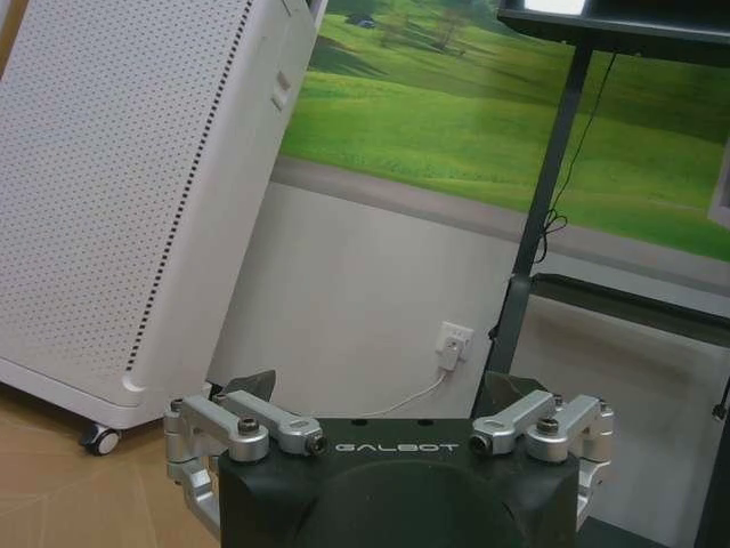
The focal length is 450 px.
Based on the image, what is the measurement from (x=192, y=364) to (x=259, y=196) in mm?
428

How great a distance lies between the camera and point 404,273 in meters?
1.243

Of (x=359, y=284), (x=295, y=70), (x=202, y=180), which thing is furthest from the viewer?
(x=359, y=284)

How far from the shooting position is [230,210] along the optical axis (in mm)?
986

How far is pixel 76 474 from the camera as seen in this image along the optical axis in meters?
0.758

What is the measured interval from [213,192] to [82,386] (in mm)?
452

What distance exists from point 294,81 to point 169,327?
65.4cm

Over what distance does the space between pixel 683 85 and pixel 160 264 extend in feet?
4.419

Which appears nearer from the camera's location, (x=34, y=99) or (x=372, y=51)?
(x=34, y=99)

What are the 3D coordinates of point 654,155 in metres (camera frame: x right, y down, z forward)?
(0.766, -0.316, 1.146)

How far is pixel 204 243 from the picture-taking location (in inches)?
36.27

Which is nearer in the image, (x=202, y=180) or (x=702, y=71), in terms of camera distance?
(x=202, y=180)

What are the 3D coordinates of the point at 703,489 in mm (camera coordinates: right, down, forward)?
(819, 503, 1054)

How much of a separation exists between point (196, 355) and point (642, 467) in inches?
43.60

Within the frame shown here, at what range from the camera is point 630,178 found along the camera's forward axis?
1151 millimetres

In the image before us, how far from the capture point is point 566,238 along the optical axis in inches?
46.01

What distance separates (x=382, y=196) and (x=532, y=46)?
0.588 meters

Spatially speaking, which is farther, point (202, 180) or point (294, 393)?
point (294, 393)

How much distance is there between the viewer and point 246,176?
39.84 inches

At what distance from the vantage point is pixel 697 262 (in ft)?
3.619

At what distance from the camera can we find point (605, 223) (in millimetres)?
1154

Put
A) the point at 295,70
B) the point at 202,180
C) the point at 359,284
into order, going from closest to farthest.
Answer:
1. the point at 202,180
2. the point at 295,70
3. the point at 359,284

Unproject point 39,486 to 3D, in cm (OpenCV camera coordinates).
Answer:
(-50.1, 32.8, 69.6)
